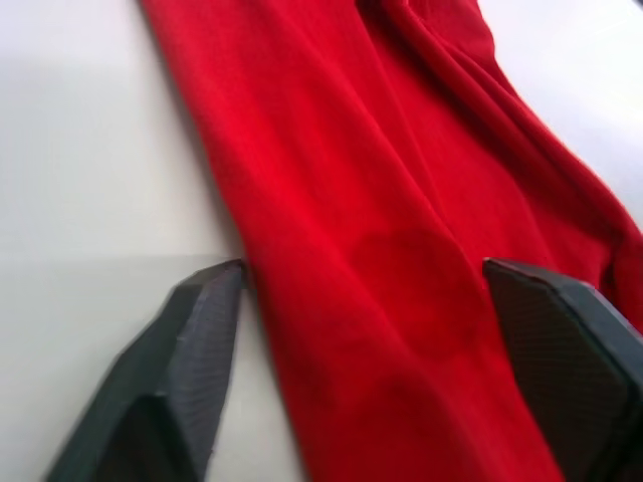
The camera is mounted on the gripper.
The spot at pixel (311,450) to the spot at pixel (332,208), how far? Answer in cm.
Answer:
6.3 cm
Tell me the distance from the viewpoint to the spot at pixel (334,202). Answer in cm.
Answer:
11.7 cm
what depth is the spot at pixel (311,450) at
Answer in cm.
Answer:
8.5 cm
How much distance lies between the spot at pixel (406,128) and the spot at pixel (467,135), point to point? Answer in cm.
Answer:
3.8 cm
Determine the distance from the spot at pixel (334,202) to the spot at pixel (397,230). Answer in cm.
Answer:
2.1 cm
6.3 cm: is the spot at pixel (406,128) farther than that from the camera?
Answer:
yes
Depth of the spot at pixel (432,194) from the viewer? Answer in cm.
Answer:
13.3 cm
